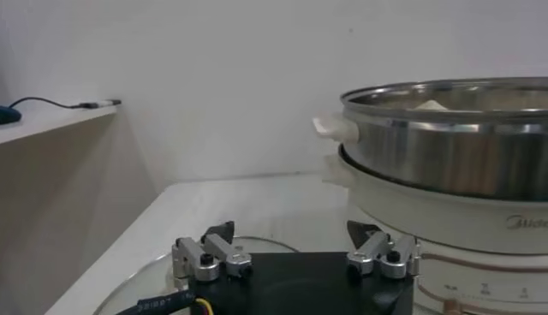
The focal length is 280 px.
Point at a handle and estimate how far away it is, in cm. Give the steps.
Location: (336, 128)
Endpoints: (313, 124), (358, 130)
Size in the image = √((358 − 313)² + (130 − 124)²) = 45 px
Real size ≈ 5.5 cm
Distance = focal length × real size ÷ size in the image = 280 × 5.5 ÷ 45 = 34.2 cm
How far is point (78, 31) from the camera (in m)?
0.623
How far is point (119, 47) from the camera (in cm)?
63.2
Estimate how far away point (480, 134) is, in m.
0.222
